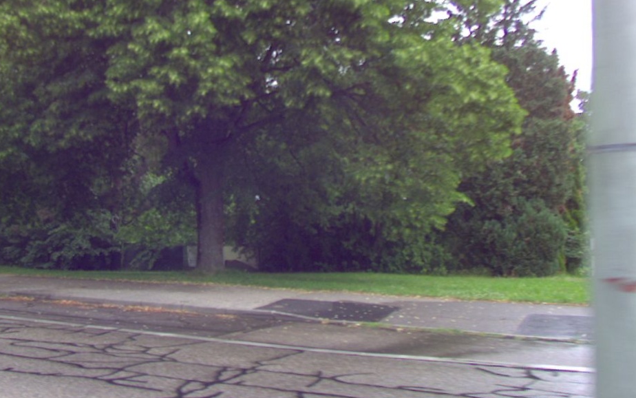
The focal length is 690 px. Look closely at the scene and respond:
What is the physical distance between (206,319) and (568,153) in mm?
18314

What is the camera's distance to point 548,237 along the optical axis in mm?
25510

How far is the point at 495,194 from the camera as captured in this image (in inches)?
1001

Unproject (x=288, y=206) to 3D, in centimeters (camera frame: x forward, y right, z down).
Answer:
(2859, -125, 30)

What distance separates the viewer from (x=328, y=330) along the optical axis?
11200mm

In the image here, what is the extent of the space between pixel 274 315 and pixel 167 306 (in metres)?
2.34

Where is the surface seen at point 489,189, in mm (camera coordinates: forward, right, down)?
(25678, 5758, -288)

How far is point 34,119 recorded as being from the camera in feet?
53.1

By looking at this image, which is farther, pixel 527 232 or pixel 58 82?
pixel 527 232

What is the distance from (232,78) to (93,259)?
22.1 m

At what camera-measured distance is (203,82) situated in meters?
13.9

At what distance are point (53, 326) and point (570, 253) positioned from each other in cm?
2292

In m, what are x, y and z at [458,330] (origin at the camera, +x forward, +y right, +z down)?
(11.59, 2.16, 2.04)

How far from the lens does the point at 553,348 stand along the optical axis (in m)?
10.1

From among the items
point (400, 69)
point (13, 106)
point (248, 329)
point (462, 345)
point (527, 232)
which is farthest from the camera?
point (527, 232)

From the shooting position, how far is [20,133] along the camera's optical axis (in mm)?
15794

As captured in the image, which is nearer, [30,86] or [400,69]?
[400,69]

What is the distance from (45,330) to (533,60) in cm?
2203

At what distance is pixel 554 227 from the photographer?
84.3ft

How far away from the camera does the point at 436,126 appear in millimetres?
16043

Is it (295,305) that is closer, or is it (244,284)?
(295,305)

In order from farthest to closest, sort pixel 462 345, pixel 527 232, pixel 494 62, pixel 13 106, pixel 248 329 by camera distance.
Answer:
pixel 527 232 → pixel 13 106 → pixel 494 62 → pixel 248 329 → pixel 462 345

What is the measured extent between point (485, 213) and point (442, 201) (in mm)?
10865
